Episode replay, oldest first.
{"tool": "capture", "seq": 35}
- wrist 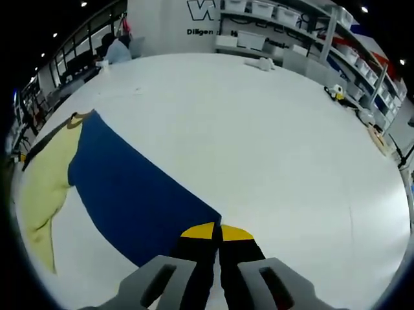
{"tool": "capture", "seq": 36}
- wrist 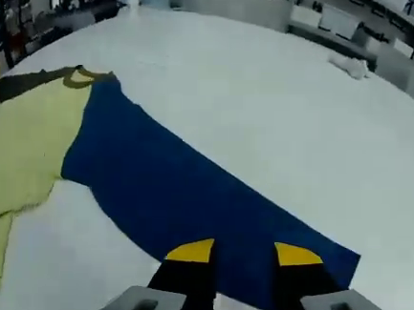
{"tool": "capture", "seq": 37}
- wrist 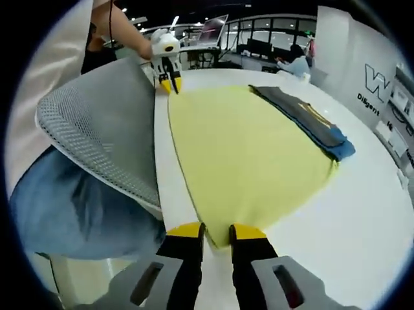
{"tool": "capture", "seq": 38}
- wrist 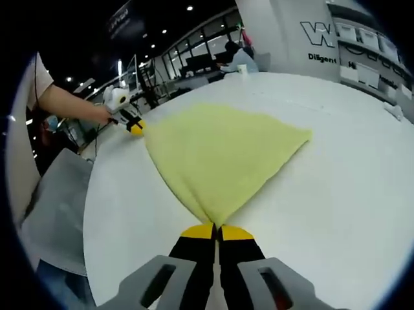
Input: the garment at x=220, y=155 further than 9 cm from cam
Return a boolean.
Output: true
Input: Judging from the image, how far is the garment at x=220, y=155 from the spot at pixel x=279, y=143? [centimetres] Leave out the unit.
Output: 8.8
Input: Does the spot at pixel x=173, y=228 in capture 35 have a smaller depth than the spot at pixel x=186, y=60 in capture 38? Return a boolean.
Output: true
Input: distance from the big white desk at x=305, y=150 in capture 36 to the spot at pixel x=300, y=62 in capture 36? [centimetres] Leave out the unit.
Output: 36.0
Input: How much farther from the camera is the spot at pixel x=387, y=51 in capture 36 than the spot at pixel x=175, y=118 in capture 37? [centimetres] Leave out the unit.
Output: 80.1
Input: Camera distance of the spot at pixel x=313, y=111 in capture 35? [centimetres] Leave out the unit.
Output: 30.5
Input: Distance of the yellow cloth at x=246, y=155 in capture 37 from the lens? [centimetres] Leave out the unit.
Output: 18.4
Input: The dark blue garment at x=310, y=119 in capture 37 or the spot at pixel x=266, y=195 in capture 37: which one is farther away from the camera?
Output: dark blue garment at x=310, y=119 in capture 37
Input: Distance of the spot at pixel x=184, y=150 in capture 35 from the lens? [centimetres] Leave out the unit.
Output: 18.4
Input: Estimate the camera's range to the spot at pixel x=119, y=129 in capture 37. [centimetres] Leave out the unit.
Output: 13.8
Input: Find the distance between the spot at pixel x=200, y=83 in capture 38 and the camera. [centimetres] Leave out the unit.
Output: 206.6
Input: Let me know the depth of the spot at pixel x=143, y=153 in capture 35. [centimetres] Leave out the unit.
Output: 17.7
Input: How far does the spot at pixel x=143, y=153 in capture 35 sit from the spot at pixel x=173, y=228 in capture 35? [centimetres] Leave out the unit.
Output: 11.6
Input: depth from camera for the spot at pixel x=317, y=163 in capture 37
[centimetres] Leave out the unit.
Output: 18.1
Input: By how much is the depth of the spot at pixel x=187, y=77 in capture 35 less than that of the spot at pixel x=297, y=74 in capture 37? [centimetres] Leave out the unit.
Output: 115.6
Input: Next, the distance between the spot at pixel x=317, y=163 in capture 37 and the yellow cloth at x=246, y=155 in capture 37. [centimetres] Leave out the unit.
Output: 13.0
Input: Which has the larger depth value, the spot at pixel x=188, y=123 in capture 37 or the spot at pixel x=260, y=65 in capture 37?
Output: spot at pixel x=260, y=65 in capture 37
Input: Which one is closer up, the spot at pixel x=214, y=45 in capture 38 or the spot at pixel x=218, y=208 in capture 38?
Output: spot at pixel x=218, y=208 in capture 38
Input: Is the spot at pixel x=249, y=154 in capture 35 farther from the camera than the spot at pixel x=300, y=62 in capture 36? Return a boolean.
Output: false
